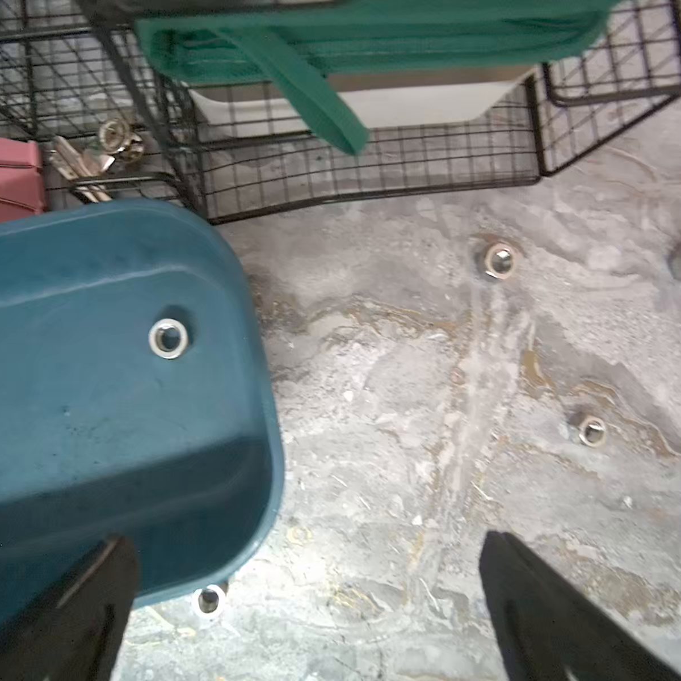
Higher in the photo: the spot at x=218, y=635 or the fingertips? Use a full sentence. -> In the photo, the fingertips appear higher than the spot at x=218, y=635.
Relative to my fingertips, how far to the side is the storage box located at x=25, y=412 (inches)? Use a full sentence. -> Measured sideways from the fingers, the position of the storage box located at x=25, y=412 is 6.7 inches to the left.
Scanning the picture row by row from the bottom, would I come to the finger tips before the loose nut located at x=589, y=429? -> Yes.
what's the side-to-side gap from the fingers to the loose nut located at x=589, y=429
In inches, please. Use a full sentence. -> To line the gripper up with the loose nut located at x=589, y=429, it needs to move 7.1 inches to the right.
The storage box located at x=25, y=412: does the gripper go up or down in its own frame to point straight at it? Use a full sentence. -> To aim directly at the storage box located at x=25, y=412, the end effector must shift, in its own frame, down.
